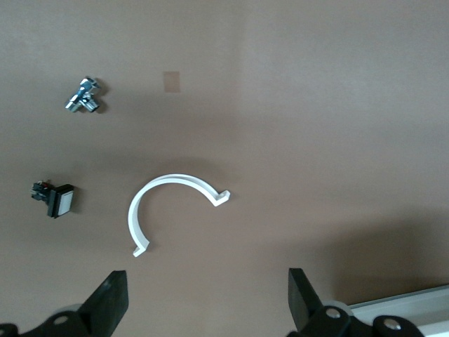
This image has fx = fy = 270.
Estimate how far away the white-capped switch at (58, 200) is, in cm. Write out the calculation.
Real size ≈ 6.4 cm
Edge pixels: (33, 198), (72, 202)
Apparent size = √((72 - 33)² + (202 - 198)²) = 39 px
Distance = focal length · real size / apparent size = 270 · 6.4 / 39 = 44.3 cm
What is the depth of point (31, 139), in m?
0.430
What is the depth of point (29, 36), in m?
0.383
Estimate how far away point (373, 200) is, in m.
0.444
